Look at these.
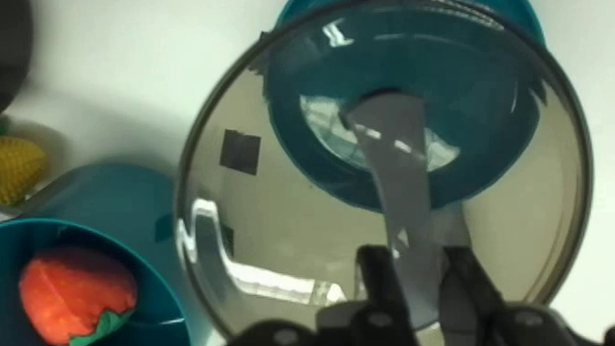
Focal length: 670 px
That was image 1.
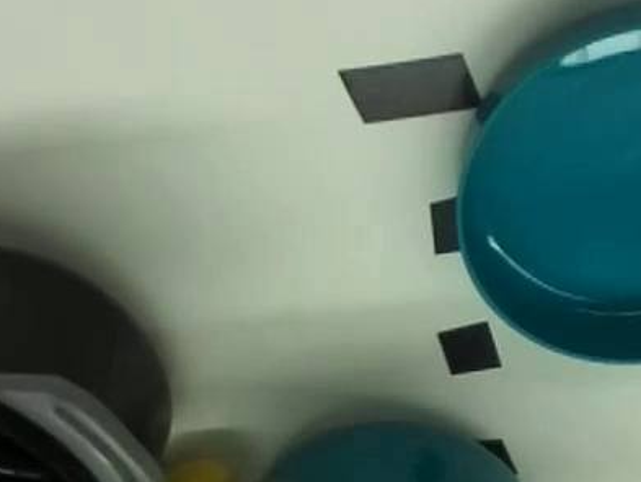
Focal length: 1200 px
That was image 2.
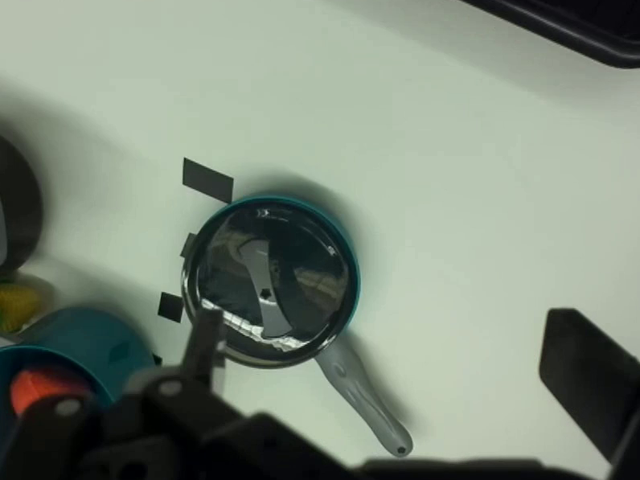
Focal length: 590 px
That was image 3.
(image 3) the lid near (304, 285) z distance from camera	38 cm
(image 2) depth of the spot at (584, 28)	34 cm
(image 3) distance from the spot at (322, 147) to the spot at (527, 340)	19 cm
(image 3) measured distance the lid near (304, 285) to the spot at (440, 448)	17 cm
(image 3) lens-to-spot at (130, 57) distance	38 cm
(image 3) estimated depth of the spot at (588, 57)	33 cm
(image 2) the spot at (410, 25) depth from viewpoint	35 cm
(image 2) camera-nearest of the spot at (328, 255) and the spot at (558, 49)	the spot at (558, 49)
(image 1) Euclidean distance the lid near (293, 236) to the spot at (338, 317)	6 cm
